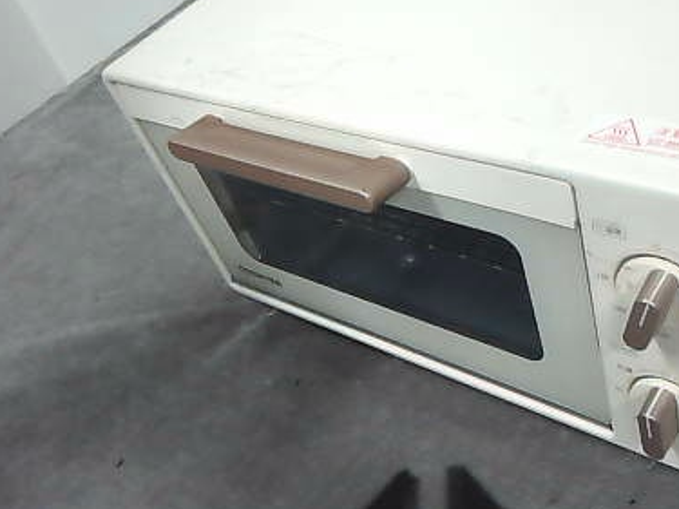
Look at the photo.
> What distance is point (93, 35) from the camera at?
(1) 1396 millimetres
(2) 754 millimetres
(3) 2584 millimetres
(1)
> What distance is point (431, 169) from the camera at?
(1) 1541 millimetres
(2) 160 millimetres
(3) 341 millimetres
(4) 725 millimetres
(3)
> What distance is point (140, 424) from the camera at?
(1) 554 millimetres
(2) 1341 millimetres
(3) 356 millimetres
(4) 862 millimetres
(1)
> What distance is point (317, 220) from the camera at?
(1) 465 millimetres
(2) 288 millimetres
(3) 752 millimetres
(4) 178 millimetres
(1)
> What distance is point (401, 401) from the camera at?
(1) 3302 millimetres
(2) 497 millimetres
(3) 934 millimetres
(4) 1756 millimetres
(2)
